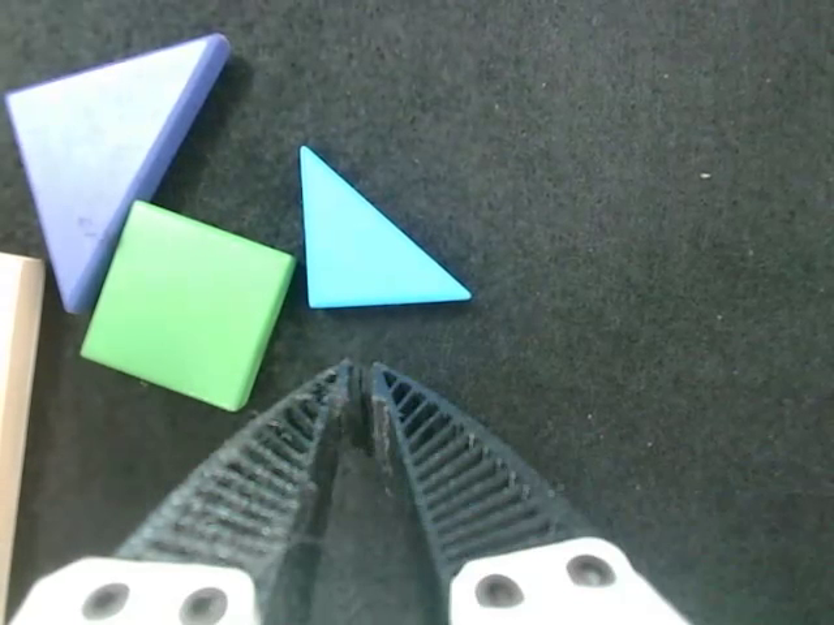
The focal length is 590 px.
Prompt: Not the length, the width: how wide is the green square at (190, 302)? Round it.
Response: 4 centimetres.

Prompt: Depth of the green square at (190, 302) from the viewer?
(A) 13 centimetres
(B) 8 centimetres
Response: (A)

